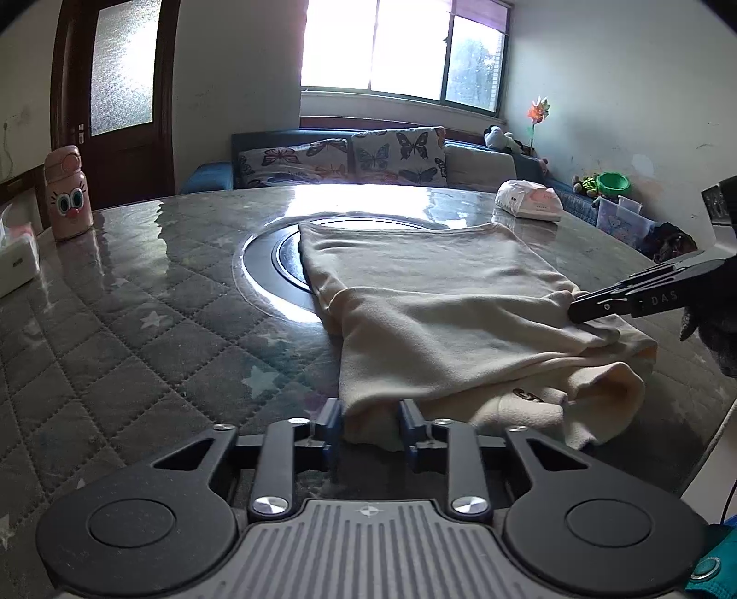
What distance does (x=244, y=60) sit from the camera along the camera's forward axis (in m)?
1.421

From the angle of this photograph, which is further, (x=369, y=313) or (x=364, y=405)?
(x=369, y=313)

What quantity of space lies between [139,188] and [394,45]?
229.5 centimetres

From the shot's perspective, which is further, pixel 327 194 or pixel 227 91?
pixel 227 91

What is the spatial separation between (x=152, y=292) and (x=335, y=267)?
17.6 centimetres

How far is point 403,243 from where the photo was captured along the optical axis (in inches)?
15.72

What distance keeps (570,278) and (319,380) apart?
34.2 cm

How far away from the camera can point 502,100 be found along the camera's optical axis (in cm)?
268.2

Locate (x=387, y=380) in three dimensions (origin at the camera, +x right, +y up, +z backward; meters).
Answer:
(0.009, -0.030, -0.179)

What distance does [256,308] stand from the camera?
259 millimetres

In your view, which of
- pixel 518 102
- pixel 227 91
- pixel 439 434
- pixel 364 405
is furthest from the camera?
pixel 518 102

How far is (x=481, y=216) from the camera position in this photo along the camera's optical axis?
55.3 centimetres

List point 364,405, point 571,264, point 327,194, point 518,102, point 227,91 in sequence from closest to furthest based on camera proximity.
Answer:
point 364,405 → point 571,264 → point 327,194 → point 227,91 → point 518,102

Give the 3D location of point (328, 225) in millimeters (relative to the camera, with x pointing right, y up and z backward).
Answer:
(-56, 132, -439)

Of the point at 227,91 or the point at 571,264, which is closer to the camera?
the point at 571,264

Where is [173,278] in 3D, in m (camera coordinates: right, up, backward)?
(-0.190, 0.045, -0.290)

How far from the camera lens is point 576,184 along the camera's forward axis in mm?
2052

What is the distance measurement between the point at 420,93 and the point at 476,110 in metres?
0.594

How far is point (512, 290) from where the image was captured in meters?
0.317

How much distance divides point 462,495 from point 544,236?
1.837 ft

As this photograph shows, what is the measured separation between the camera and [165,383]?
0.599 ft

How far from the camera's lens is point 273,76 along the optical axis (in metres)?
1.549

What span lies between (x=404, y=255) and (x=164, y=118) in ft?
6.512
